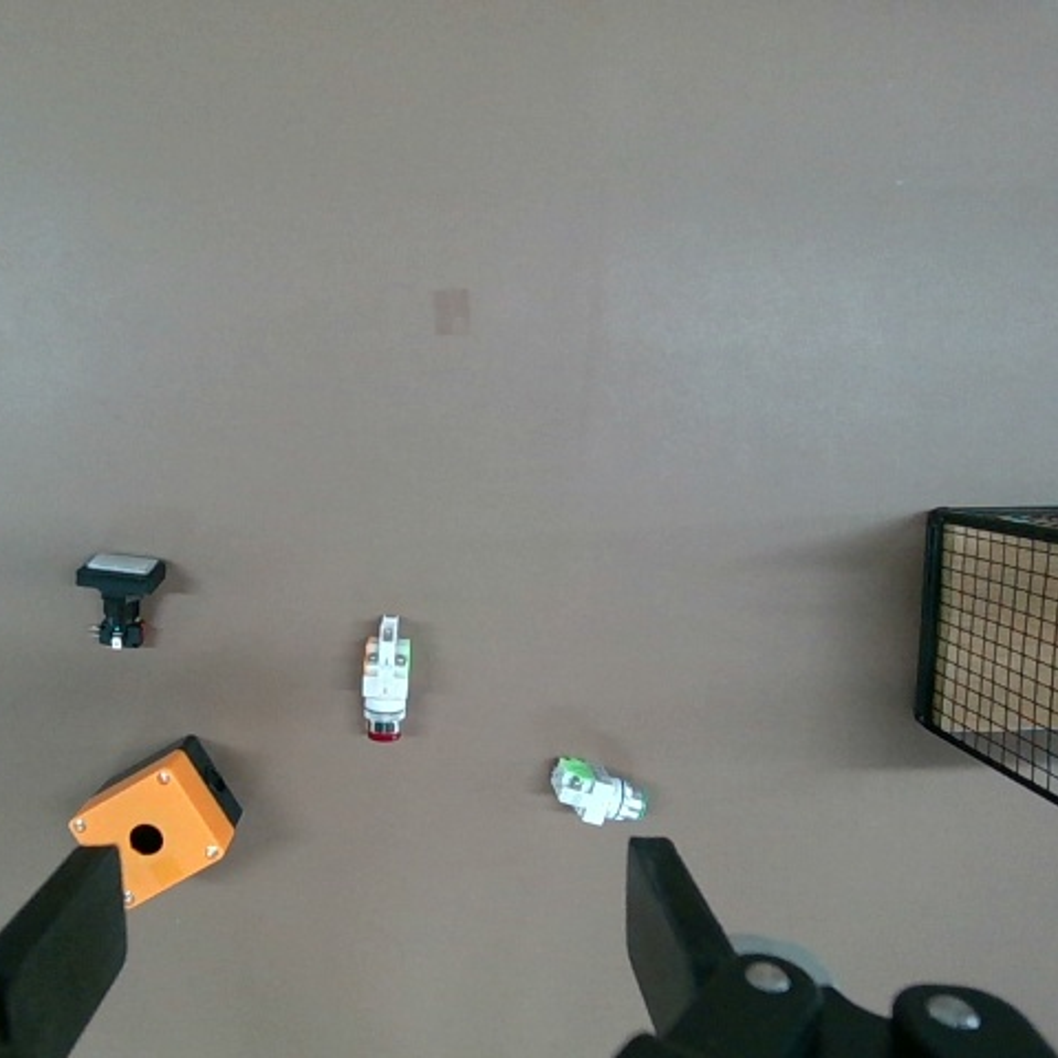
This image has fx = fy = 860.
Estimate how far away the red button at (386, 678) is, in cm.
57.8
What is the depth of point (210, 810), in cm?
56.1
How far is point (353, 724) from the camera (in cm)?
60.5
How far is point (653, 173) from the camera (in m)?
0.557
